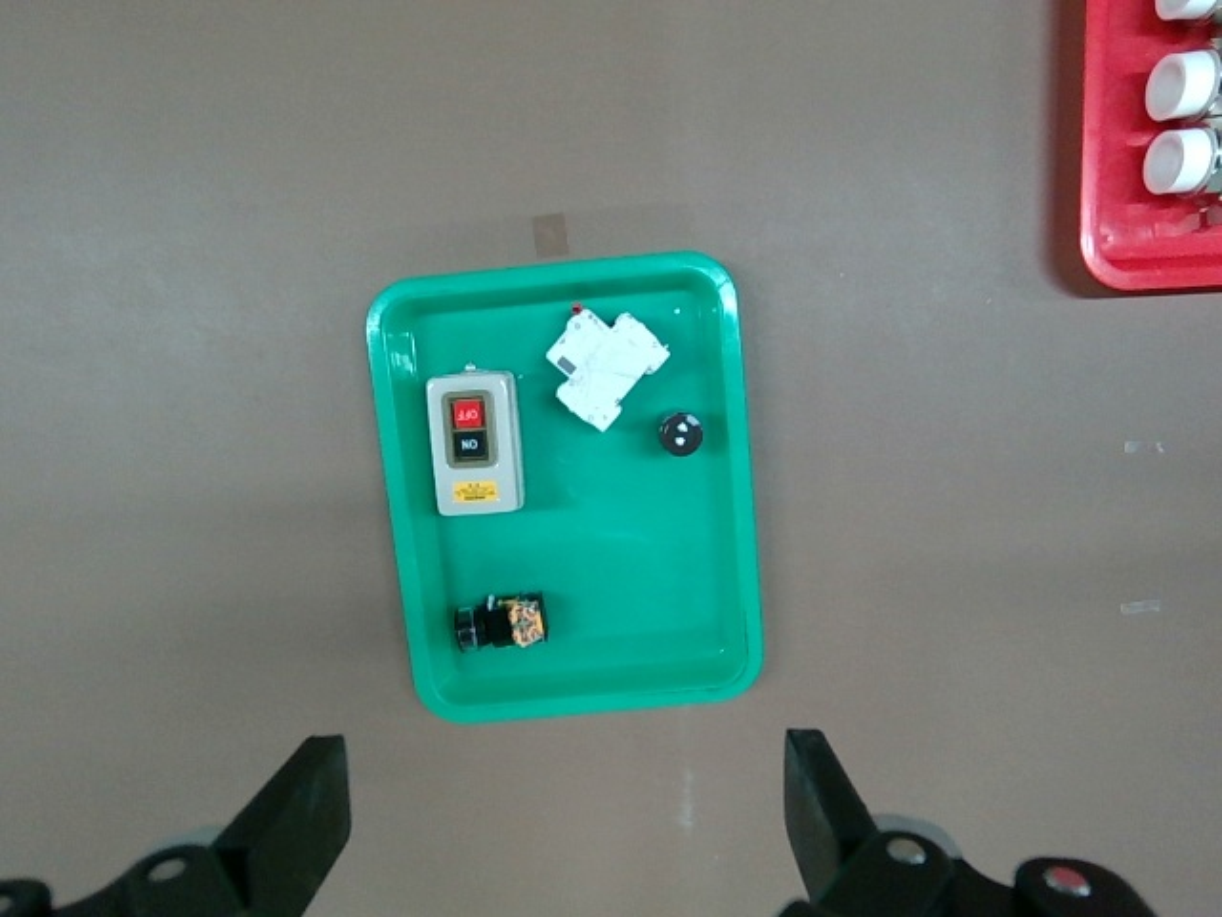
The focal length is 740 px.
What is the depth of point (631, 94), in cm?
52.6
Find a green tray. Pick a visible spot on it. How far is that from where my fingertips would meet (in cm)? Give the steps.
Where the fingertips would meet: pixel (570, 746), depth ~ 16.4 cm
Green tray: pixel (401, 480), depth ~ 53.1 cm
Ahead = object depth - fingertip depth = 53.1 - 16.4 = 36.7 cm
Right of the fingertips ~ -14.4 cm
Down from the fingertips ~ -5.2 cm
Straight-line distance = sqrt(ahead**2 + right**2 + down**2) = sqrt(36.7**2 + (-14.4)**2 + (-5.2)**2) = 39.8 cm
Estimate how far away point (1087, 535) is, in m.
0.570
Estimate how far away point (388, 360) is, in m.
0.525
